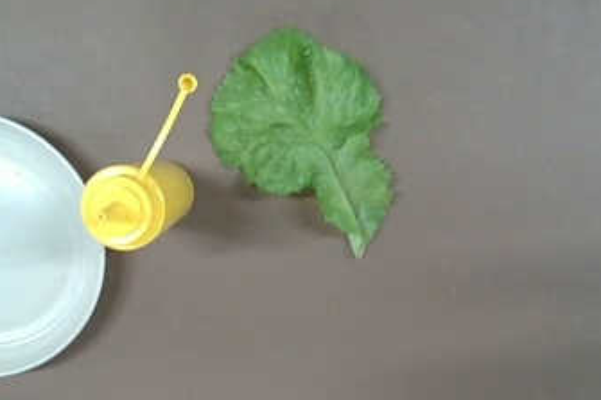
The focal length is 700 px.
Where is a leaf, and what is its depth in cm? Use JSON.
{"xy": [296, 108], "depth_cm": 49.6}
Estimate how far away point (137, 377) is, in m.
0.554
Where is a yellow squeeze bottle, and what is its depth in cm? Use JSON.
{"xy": [133, 201], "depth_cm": 37.7}
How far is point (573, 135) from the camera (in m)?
0.517
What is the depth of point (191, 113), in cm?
51.3
